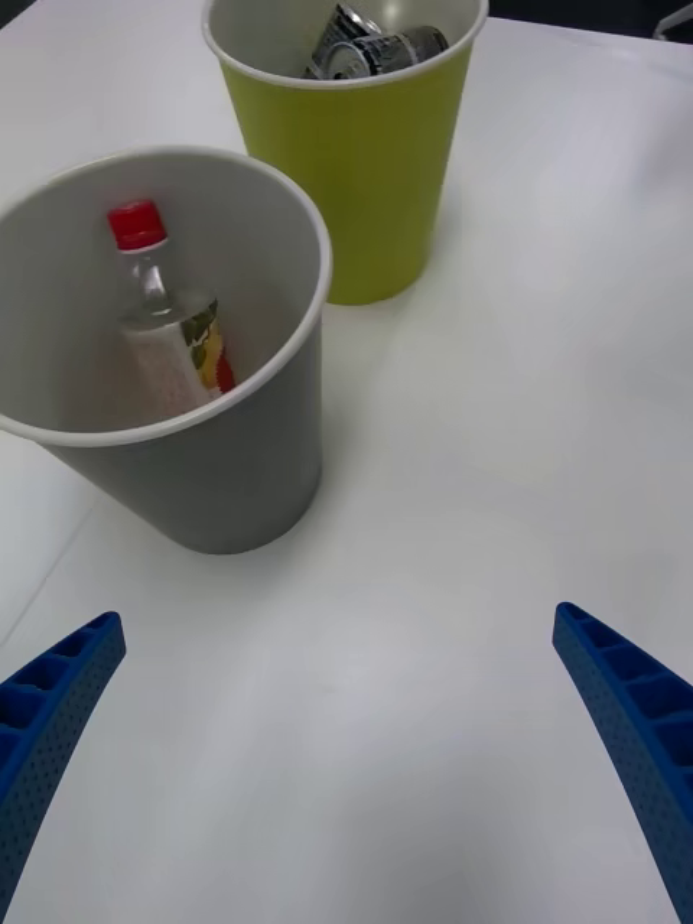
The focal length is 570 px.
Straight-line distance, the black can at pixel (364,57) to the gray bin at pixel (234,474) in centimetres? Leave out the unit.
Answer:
33
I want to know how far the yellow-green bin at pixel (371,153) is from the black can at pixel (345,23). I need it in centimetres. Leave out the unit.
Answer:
15
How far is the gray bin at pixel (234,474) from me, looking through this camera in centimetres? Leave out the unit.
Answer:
32
